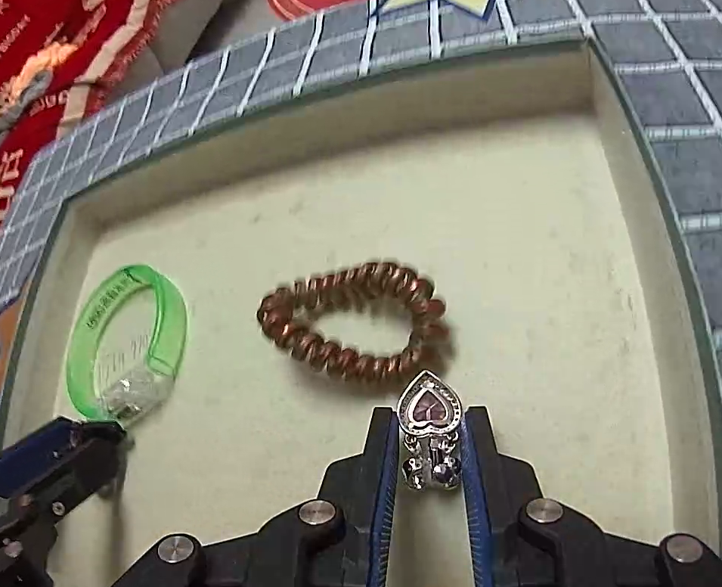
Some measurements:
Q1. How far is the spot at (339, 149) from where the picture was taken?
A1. Around 19.6 centimetres.

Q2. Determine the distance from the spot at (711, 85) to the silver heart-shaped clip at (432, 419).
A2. They're about 18.3 centimetres apart.

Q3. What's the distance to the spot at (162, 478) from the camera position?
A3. The depth is 16.3 centimetres.

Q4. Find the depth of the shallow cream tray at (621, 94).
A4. 12.2 centimetres or so.

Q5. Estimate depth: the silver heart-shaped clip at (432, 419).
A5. Around 12.4 centimetres.

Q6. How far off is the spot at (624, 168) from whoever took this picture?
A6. Close to 13.1 centimetres.

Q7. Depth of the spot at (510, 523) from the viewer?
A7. 7.1 centimetres from the camera.

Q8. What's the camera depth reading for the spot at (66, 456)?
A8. 15.1 centimetres.

